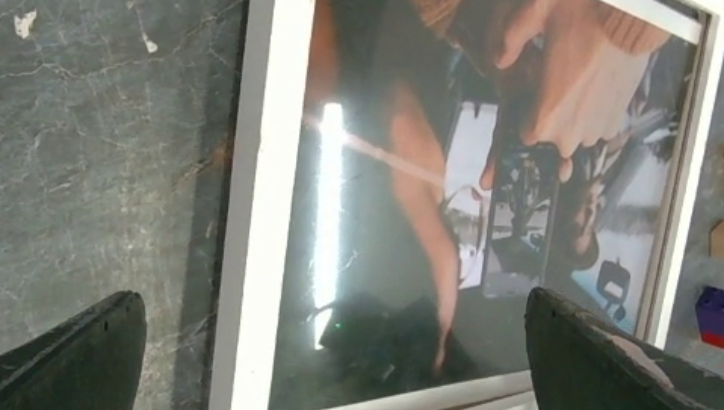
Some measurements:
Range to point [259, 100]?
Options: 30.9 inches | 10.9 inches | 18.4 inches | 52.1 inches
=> 10.9 inches
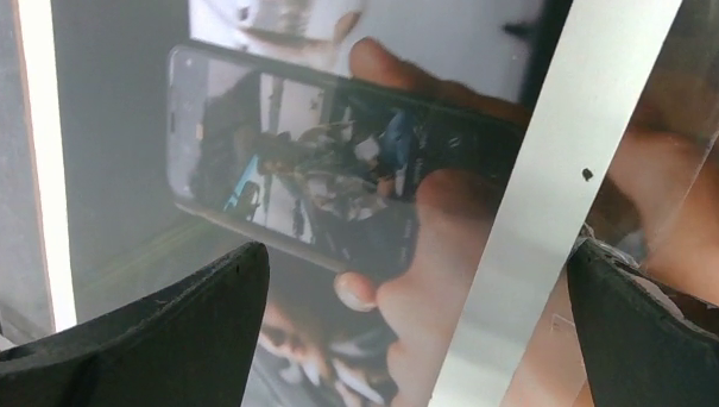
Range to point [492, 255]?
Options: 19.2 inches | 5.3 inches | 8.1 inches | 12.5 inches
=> 5.3 inches
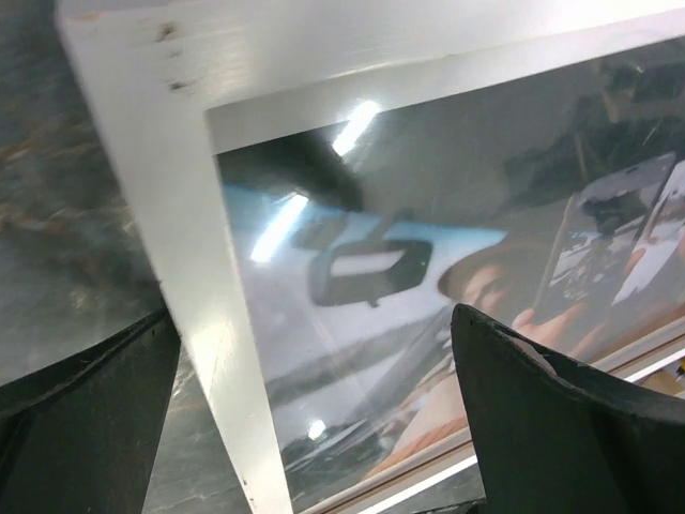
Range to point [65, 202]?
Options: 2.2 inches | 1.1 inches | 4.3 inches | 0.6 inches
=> 4.3 inches
